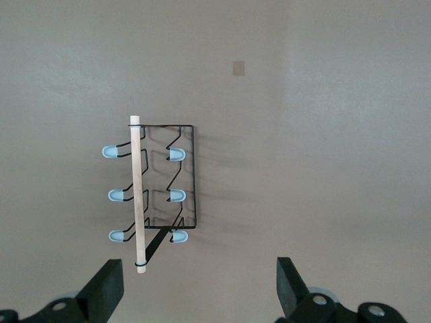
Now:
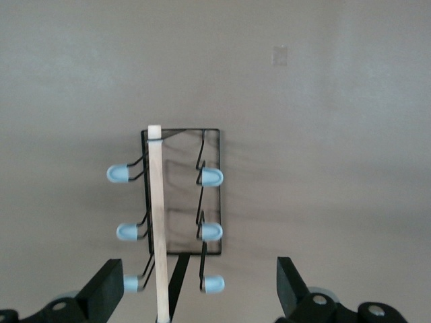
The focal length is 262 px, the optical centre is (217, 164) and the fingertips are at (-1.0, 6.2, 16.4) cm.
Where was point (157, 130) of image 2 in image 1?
[137, 118]
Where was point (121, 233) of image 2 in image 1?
[111, 196]
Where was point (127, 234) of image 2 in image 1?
[116, 196]
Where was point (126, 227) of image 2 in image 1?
[115, 191]
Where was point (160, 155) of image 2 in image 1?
[139, 136]
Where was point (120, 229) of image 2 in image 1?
[111, 193]
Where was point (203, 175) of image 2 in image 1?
[171, 153]
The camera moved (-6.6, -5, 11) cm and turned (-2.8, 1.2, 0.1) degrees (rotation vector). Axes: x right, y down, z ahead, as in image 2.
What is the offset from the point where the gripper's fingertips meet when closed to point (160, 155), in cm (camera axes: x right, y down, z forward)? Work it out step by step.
Same point in image 1: (139, 136)
Lens distortion: small
Without the rotation = (139, 136) rotated by (2.8, -1.2, -0.1) degrees = (132, 123)
Parallax in y = 123 - 155 = -32 px
Pixels from centre = 123 - 164 = -41 px
Depth = (focal length * move down - pixels from centre * move ahead) / parallax = (262 * (-5) - (-41) * 11) / (-32) = (-1310 - (-451)) / (-32) = -859 / (-32) = 26.8 cm
Right of the camera = (x - centre x) * depth / focal length = (160 - 217) * 26.8 / 262 = -5.8 cm
Down from the camera = (y - centre y) * depth / focal length = (155 - 164) * 26.8 / 262 = -0.9 cm
Offset = (right, down, depth) - fingertips = (-5.8, -0.9, 26.8) - (-1.0, 6.2, 16.4) = (-4.8, -7.1, 10.4) cm
Is that point where the fingertips would close? no
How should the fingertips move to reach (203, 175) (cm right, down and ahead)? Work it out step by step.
Same point in image 1: (171, 153)
Lens distortion: small
Without the rotation = (171, 153) rotated by (2.8, -1.2, -0.1) degrees = (165, 140)
Parallax in x = 165 - 203 = -38 px
Pixels from centre = 165 - 217 = -52 px
Depth = (focal length * move right - pixels from centre * move ahead) / parallax = (262 * (-6.6) - (-52) * 11) / (-38) = (-1729.2 - (-572)) / (-38) = -1157.2 / (-38) = 30.5 cm
Right of the camera = (x - centre x) * depth / focal length = (203 - 217) * 30.5 / 262 = -1.6 cm
Down from the camera = (y - centre y) * depth / focal length = (175 - 164) * 30.5 / 262 = 1.3 cm
Offset = (right, down, depth) - fingertips = (-1.6, 1.3, 30.5) - (-1.0, 6.2, 16.4) = (-0.6, -4.9, 14.1) cm
Is that point where the fingertips would close? no
